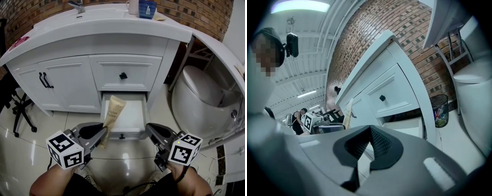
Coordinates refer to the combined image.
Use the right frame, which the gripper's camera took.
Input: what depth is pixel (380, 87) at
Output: About 30.3cm
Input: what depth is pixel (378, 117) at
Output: About 40.6cm
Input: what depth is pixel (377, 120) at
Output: About 41.0cm
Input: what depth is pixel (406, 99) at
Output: About 23.8cm
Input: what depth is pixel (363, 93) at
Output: About 40.6cm
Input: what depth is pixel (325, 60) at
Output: About 182.0cm
